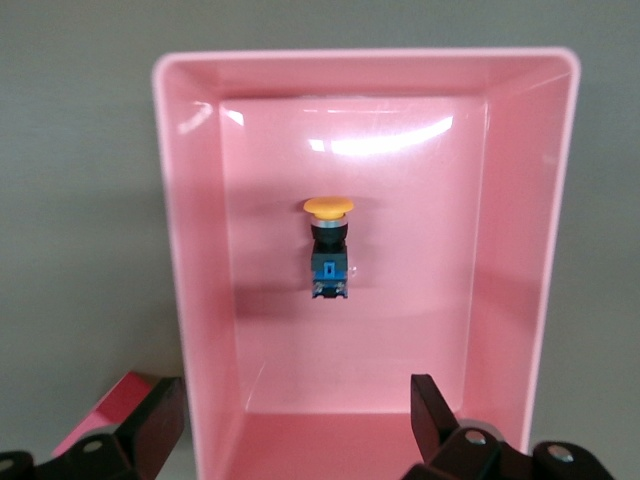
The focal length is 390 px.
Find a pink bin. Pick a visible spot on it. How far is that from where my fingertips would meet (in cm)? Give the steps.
Where the fingertips would meet: at (296, 382), depth ≈ 16.4 cm
Pink bin: at (445, 142), depth ≈ 31.6 cm
Ahead = object depth − fingertip depth = 31.6 − 16.4 = 15.2 cm
Right of the fingertips ≈ 11.2 cm
Down from the fingertips ≈ -14.1 cm
Total distance = √(ahead² + right² + down²) = √(15.2² + 11.2² + (-14.1)²) = 23.6 cm
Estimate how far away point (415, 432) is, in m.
0.142
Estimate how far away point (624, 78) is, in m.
0.305
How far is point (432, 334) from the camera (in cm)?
35.8
